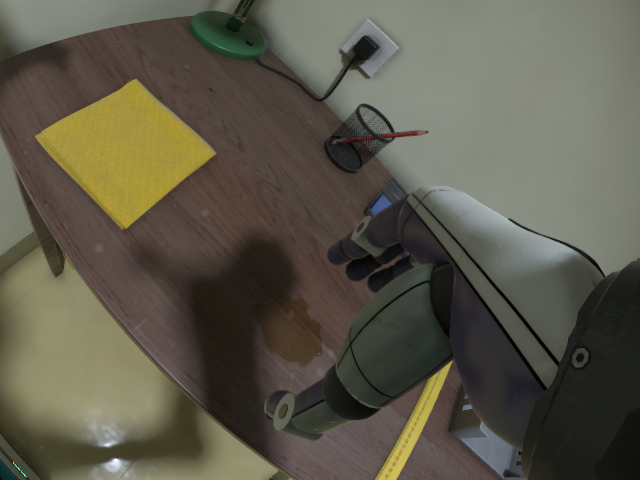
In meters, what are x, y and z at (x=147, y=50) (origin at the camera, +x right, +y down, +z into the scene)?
(-0.282, -0.310, 0.415)

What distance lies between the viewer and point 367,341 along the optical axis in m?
0.086

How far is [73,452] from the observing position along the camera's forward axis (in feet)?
1.951

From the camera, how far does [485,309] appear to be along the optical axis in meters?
0.060

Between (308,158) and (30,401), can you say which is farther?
(30,401)

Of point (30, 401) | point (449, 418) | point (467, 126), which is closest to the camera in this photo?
point (449, 418)

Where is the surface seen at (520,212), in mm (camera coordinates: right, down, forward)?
(397, -54, 556)

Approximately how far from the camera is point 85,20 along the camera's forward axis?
0.381 m

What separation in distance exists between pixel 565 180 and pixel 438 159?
257 millimetres

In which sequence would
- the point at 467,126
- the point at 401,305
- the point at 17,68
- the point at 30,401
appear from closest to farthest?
the point at 401,305 < the point at 17,68 < the point at 467,126 < the point at 30,401

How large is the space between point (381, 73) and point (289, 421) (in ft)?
1.967

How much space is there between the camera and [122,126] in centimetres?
33.6

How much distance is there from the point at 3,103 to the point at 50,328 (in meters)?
0.771

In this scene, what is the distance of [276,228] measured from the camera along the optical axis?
16.33 inches

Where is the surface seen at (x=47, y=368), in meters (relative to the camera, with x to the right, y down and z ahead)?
(-0.801, 0.378, 0.661)

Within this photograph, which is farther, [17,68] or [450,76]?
[450,76]

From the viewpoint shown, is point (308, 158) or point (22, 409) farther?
point (22, 409)

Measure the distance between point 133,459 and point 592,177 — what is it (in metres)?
1.324

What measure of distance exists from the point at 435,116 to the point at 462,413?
0.519m

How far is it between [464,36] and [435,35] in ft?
0.170

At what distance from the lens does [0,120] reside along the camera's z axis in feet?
0.768

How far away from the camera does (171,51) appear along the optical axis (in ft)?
1.460

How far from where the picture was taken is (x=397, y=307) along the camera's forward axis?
8.2 cm
